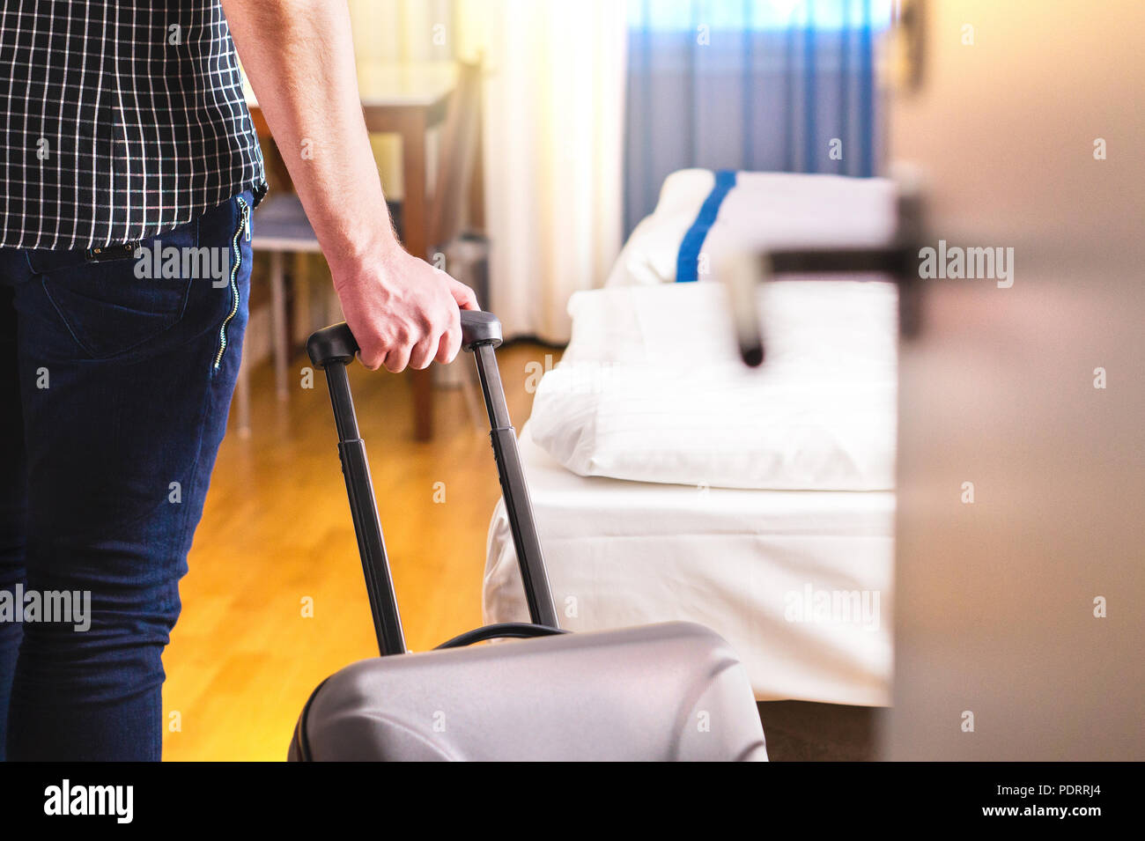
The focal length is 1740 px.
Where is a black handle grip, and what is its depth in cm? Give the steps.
Location: (347, 344)
Edge pixels: (306, 349), (498, 326)
Apparent span = √((498 − 306)² + (349 − 326)²) = 193 px
True span ≈ 20.6 cm
Distance = focal length × true span ÷ apparent span = 1740 × 20.6 ÷ 193 = 185.7 cm
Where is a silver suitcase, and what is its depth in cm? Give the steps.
Location: (526, 672)
Edge pixels: (309, 352), (766, 757)
Apparent span = √((766 − 309)² + (757 − 352)²) = 611 px
True span ≈ 54.9 cm
Distance = focal length × true span ÷ apparent span = 1740 × 54.9 ÷ 611 = 156.3 cm
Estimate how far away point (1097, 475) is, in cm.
160.5
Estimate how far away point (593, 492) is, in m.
2.481
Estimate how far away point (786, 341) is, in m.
2.646
